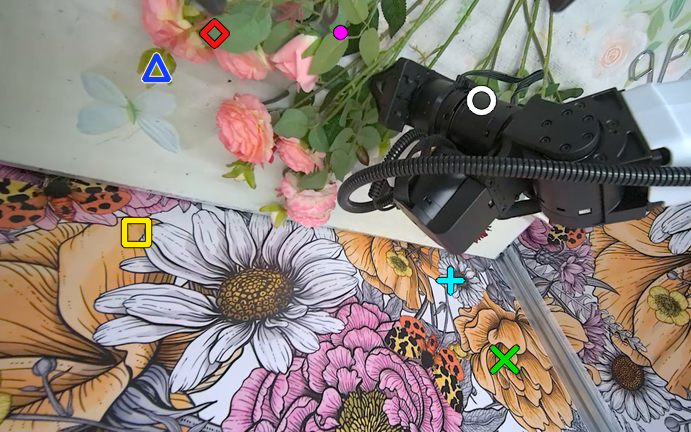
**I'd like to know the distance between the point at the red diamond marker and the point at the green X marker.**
26.5 in

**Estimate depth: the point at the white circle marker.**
9.7 in

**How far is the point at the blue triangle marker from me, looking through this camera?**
12.7 in

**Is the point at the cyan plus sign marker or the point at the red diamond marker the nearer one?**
The point at the red diamond marker

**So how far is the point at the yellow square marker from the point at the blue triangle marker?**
9.3 in

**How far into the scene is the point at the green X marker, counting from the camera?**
23.9 in

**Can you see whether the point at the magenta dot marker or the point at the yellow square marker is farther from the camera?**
The point at the yellow square marker

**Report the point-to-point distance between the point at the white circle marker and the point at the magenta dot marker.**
7.2 in

